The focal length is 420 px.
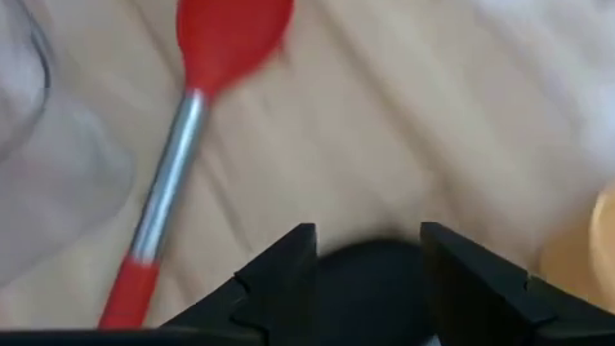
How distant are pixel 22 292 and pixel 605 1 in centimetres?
42.1

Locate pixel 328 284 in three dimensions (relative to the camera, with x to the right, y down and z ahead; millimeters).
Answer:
(12, 62, 234)

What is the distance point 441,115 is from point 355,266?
0.111 meters

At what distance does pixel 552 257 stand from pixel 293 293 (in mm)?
205

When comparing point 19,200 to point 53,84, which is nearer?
point 19,200

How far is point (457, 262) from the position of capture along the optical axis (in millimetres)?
83

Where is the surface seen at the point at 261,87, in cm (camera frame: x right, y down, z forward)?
(-3.0, -5.6, 27.8)

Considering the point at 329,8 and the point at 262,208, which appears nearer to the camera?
the point at 262,208

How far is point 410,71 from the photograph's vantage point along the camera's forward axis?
27.6 centimetres

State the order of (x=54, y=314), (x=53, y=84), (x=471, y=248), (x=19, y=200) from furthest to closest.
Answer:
(x=53, y=84) > (x=19, y=200) > (x=54, y=314) > (x=471, y=248)

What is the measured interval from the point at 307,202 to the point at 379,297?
0.069 m

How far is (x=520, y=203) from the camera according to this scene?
0.244 m

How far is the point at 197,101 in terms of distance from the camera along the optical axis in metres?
0.272

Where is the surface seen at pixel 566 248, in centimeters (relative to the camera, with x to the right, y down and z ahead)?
(13.7, 4.0, 21.2)

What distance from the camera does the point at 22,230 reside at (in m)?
0.256

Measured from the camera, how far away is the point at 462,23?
0.937 ft

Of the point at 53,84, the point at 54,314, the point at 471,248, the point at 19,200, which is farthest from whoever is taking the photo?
the point at 53,84

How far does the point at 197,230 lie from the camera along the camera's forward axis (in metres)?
0.250

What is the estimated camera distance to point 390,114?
0.875 ft

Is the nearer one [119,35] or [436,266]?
[436,266]

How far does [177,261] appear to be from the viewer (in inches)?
9.67

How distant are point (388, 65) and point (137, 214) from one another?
0.604 feet

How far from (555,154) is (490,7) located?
0.115 metres
